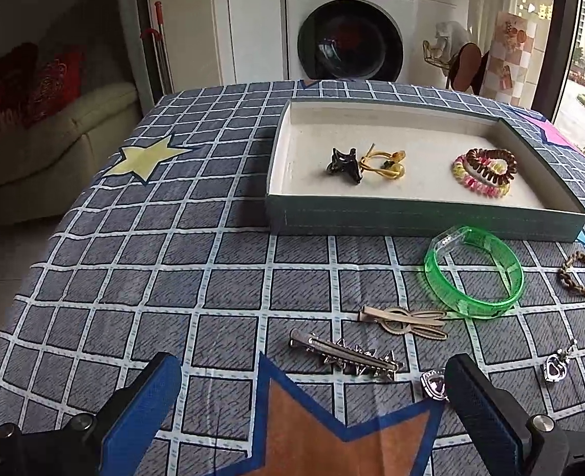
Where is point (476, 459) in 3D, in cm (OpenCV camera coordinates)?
(9.2, 11.0, 11.0)

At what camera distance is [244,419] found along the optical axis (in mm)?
140

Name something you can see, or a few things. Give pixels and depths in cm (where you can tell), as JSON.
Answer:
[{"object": "heart pendant", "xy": [555, 365], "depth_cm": 13.5}, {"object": "yellow hair tie", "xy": [383, 163]}, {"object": "clear green bangle", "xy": [475, 272]}, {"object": "small crest-shaped charm", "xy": [434, 386], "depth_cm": 14.0}, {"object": "beige clip", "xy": [406, 322], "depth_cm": 17.3}, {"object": "shallow tray", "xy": [431, 216], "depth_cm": 21.1}]

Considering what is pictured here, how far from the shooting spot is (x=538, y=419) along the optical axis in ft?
0.18

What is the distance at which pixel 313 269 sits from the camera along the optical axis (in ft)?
0.69

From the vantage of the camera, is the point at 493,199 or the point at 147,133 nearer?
the point at 493,199

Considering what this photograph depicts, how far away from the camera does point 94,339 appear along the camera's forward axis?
17.5 centimetres

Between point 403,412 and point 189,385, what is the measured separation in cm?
11.6

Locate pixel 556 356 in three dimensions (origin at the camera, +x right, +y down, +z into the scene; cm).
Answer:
(16.6, 7.2, 13.7)

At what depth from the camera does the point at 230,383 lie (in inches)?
6.11

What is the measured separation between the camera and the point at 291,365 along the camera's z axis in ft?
0.53

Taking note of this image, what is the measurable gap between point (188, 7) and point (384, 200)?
117.8cm

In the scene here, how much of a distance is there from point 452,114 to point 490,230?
0.21 m

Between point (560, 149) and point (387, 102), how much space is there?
1.061 ft

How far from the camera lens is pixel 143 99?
46.56 inches

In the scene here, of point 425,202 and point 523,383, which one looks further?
point 425,202

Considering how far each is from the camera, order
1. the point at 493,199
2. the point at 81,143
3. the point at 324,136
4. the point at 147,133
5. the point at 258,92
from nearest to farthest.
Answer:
the point at 493,199 → the point at 324,136 → the point at 147,133 → the point at 258,92 → the point at 81,143

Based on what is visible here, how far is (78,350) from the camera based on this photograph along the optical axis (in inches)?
6.66
